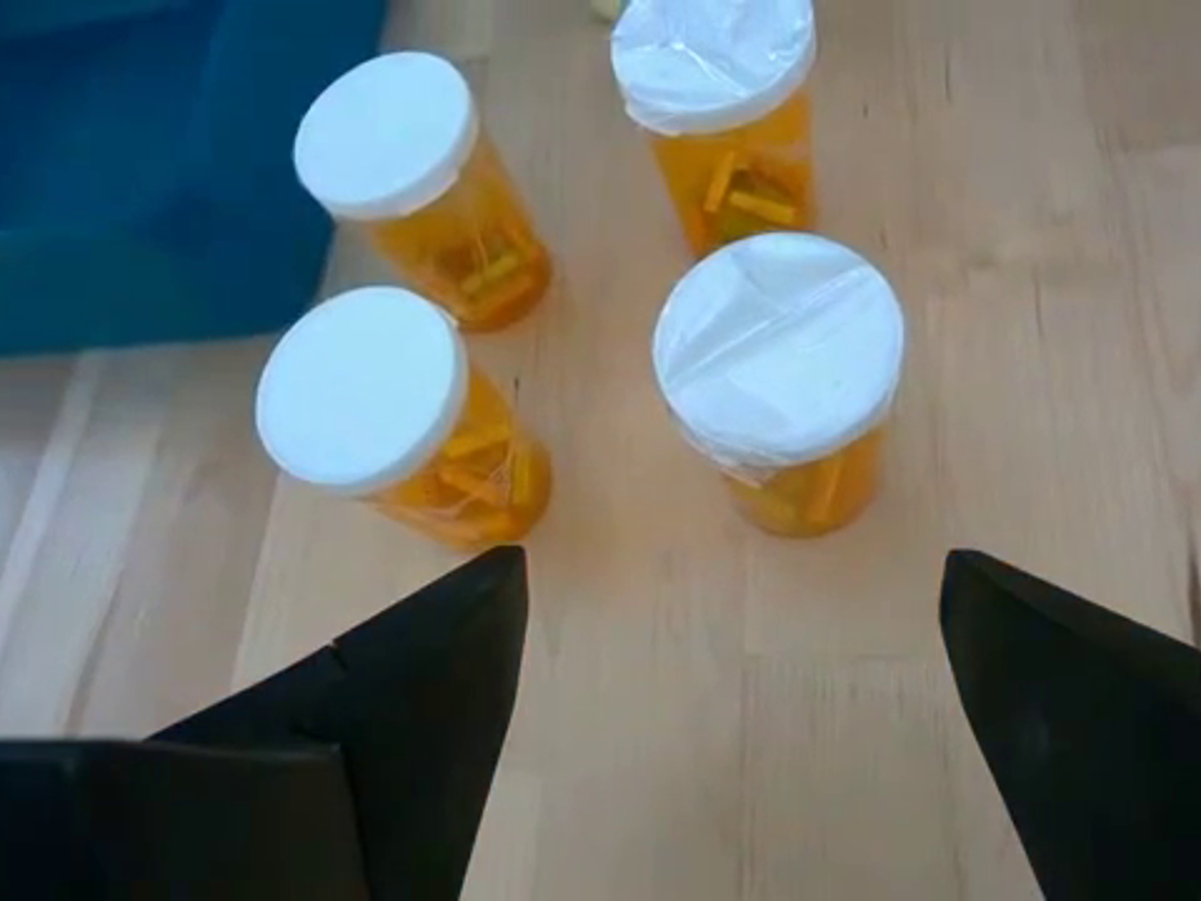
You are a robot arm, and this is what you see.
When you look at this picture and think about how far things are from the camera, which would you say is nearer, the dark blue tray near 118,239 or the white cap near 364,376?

the white cap

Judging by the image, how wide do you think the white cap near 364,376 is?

4.5 centimetres

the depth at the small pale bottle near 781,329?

14.6 centimetres

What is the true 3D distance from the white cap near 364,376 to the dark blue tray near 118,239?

9.6 centimetres

